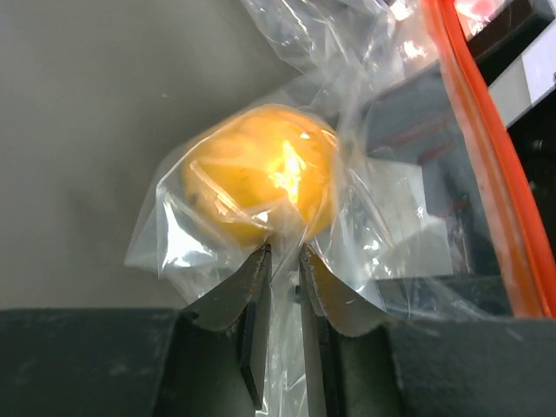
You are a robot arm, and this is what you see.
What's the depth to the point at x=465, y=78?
13.2 cm.

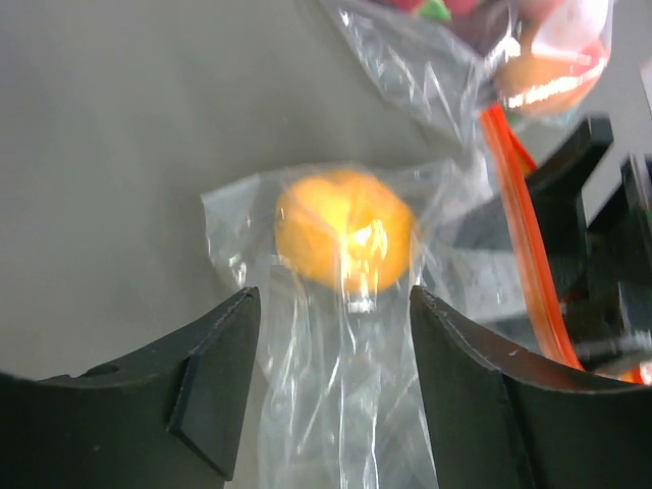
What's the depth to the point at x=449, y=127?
29.1 cm.

